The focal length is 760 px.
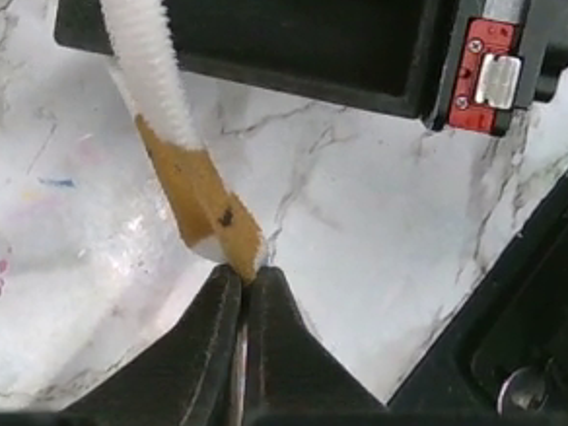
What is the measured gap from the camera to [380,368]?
295 millimetres

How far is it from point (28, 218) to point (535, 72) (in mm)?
159

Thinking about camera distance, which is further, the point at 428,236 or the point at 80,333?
the point at 428,236

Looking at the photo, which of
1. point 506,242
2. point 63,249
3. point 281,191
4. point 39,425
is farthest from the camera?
point 506,242

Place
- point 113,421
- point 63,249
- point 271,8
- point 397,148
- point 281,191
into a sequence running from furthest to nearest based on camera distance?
point 397,148, point 281,191, point 63,249, point 271,8, point 113,421

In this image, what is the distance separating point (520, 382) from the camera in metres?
0.32

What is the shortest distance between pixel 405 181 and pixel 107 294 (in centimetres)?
12.1

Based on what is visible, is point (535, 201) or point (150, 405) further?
point (535, 201)

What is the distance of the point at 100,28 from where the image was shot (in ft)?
0.53

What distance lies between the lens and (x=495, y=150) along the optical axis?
0.32m

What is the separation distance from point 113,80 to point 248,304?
0.14 meters

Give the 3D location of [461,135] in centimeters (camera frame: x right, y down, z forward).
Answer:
(7.2, -3.2, 30.6)

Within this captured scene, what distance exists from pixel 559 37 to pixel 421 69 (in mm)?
25

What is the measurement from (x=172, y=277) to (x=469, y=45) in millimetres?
149

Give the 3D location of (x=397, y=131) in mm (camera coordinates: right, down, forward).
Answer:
(44, -31, 292)

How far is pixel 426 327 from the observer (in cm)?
30.4

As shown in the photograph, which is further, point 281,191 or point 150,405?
point 281,191

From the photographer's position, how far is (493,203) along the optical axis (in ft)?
1.04

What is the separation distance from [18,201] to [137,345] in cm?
6.0

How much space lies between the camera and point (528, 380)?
322 mm

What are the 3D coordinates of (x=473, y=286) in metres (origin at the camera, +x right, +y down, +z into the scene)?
(0.078, 0.030, 0.314)

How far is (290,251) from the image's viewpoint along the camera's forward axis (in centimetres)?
27.4

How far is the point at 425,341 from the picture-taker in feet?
1.00
